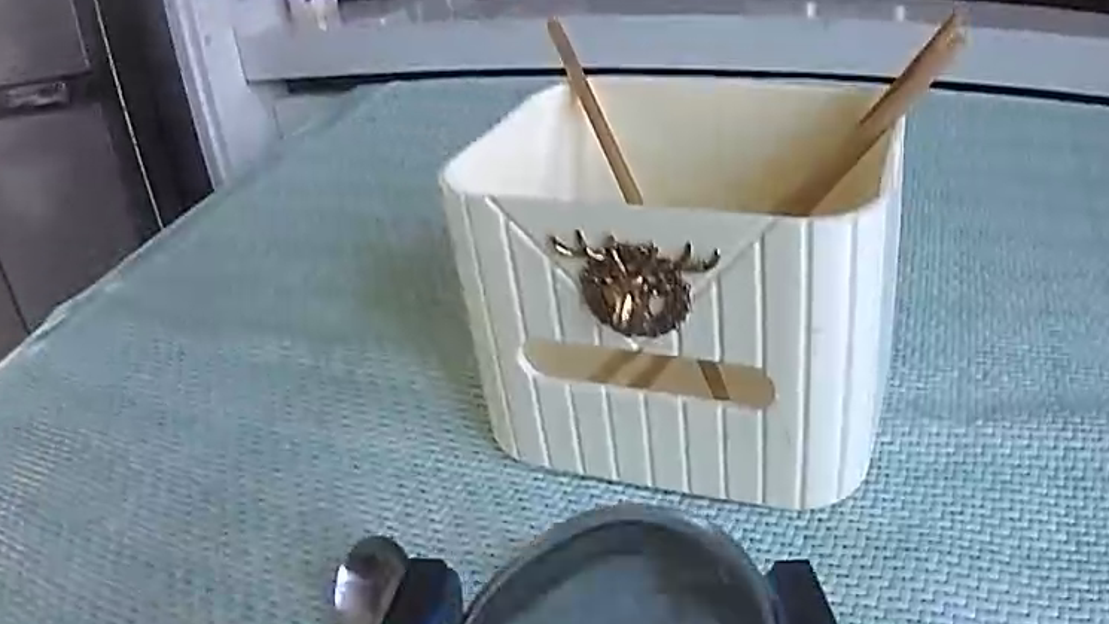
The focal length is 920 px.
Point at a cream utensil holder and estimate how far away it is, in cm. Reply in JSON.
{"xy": [788, 312], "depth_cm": 29.1}
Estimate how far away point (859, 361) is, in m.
0.305
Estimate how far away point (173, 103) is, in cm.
89.1
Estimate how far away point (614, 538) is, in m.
0.108
